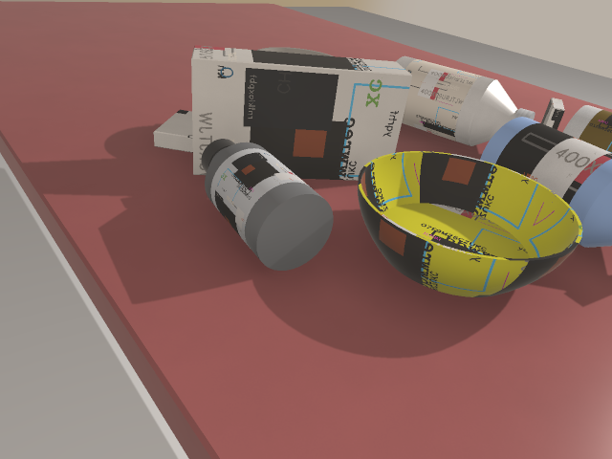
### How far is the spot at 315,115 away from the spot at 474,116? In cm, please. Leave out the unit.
18.5

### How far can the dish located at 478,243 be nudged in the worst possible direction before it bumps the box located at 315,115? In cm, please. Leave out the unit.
3.3

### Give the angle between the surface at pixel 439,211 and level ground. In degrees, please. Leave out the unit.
0

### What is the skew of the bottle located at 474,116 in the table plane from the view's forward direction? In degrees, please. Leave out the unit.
57

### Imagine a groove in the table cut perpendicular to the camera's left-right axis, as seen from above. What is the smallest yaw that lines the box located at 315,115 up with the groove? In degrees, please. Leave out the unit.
78

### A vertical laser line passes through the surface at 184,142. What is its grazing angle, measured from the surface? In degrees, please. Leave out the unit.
0

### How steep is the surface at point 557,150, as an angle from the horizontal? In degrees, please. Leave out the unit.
34

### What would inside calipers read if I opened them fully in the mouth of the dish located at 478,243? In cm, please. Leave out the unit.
13.4

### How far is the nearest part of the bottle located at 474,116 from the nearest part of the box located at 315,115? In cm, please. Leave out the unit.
9.1

